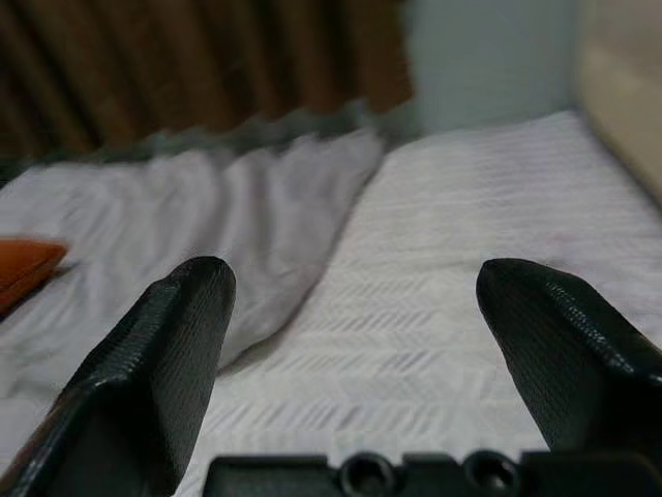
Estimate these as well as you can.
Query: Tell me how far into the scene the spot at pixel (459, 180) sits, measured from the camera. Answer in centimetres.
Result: 76
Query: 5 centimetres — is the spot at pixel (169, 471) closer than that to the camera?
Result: No.
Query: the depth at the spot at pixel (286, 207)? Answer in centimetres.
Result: 78
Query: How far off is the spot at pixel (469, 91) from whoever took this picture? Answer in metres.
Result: 0.92
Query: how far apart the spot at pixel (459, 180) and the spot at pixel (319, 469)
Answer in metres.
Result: 0.76
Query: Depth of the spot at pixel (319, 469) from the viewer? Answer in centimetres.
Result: 5
